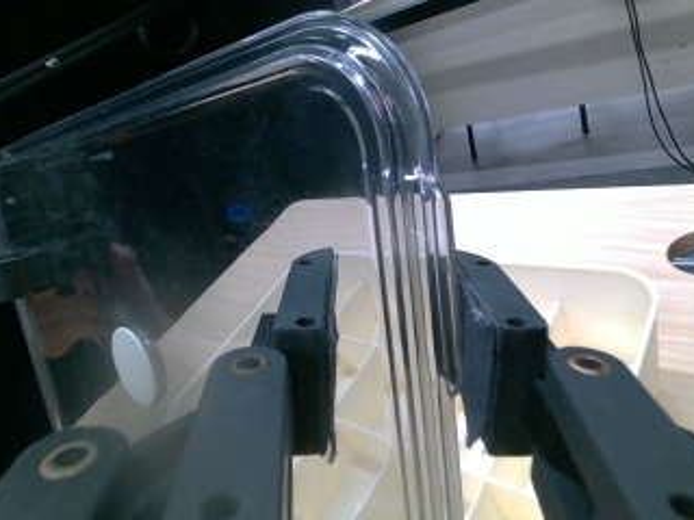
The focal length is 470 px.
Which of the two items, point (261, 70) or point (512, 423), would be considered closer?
point (512, 423)

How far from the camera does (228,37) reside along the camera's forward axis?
1.458 m

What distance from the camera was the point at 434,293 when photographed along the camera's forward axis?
94 mm

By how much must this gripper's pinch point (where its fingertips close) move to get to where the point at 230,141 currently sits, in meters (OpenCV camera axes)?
(-0.053, -0.051, 0.065)

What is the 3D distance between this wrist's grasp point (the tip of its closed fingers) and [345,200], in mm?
56

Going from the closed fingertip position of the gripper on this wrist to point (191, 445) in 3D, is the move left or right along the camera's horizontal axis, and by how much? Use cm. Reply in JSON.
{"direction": "left", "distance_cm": 2.7}

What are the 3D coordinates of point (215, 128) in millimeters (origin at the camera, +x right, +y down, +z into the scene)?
(-50, -50, 178)

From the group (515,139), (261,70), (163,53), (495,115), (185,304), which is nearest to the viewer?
(261,70)

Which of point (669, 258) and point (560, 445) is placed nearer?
point (560, 445)

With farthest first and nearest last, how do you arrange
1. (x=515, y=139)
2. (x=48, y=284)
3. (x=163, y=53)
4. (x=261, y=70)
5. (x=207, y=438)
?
(x=515, y=139) → (x=163, y=53) → (x=48, y=284) → (x=261, y=70) → (x=207, y=438)

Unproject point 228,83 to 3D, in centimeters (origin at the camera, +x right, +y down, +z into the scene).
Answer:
(-3.6, -5.4, 14.5)

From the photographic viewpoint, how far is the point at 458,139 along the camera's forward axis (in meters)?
2.072

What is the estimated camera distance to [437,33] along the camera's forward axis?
1.453 metres

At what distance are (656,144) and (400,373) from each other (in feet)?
5.542

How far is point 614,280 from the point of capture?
0.875 feet

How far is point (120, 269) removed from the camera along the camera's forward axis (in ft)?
0.817

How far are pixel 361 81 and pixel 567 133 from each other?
6.098 feet

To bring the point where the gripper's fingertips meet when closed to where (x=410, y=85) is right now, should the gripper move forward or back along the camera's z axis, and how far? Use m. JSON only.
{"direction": "back", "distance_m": 0.020}

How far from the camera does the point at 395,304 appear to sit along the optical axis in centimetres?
9.6

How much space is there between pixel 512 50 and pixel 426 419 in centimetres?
151.2

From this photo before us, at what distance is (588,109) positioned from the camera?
1753 mm

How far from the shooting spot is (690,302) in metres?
0.314

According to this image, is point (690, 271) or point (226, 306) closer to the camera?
point (226, 306)

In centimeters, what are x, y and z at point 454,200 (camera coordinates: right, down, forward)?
(12.4, -6.9, 54.4)

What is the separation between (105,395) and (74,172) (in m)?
0.134

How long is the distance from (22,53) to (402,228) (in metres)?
1.398

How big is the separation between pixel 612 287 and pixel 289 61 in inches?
9.46
